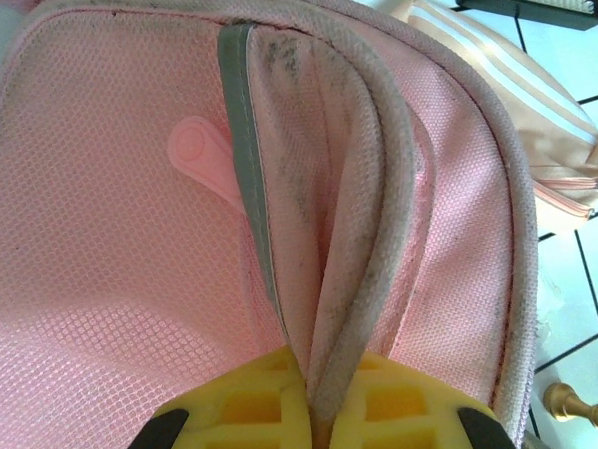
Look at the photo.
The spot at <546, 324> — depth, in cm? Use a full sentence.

Measured from the camera, the spot at <546, 324> is 32.4 cm away.

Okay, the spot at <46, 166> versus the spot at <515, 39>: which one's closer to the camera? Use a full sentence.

For the spot at <46, 166> versus the spot at <515, 39>, closer to the camera is the spot at <46, 166>.

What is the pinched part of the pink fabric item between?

It is between the two yellow gripper fingers.

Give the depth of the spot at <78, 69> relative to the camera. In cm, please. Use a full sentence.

The camera depth at the spot at <78, 69> is 10.4 cm.

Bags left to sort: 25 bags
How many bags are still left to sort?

There are 25 bags left to sort.

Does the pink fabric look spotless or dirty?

It looks dirty, with dark smudges on the fabric and along the edging.

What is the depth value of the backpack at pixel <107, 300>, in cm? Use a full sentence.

The distance from the camera to the backpack at pixel <107, 300> is 11.6 cm.

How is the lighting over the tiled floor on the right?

Bright and somewhat washed out.

